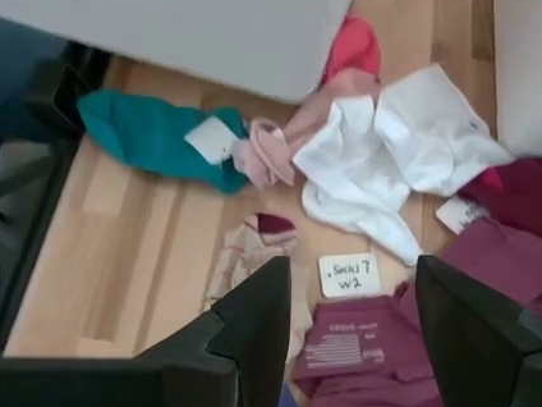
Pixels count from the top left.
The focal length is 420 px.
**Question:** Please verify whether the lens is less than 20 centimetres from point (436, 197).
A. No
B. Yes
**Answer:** A

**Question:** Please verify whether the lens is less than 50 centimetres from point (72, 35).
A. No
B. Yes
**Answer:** B

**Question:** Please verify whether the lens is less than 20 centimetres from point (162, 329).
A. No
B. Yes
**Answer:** A

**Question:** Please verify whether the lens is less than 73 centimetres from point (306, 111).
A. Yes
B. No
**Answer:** A

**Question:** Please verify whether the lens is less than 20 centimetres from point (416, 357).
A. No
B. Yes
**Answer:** A

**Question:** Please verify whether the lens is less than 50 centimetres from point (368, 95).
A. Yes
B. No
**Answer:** A

